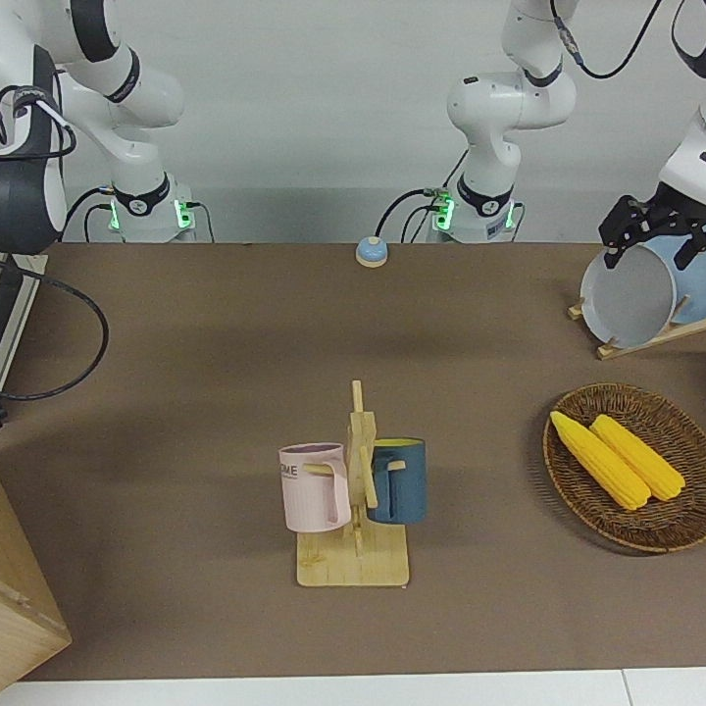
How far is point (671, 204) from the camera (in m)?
0.663
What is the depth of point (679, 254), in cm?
76.8
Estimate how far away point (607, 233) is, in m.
0.725
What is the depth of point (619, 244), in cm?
72.7
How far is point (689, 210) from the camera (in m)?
0.652
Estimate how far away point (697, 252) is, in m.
0.741
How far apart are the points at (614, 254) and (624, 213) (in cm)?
6.9
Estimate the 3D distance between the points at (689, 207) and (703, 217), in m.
0.020
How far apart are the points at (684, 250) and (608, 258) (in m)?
0.098
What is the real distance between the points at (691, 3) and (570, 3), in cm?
46.0
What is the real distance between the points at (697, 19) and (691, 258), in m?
0.283
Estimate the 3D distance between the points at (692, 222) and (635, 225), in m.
0.058
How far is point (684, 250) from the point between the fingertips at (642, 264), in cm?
4.9
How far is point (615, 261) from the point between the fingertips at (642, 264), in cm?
5.2
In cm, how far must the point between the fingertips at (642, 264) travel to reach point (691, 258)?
5.4
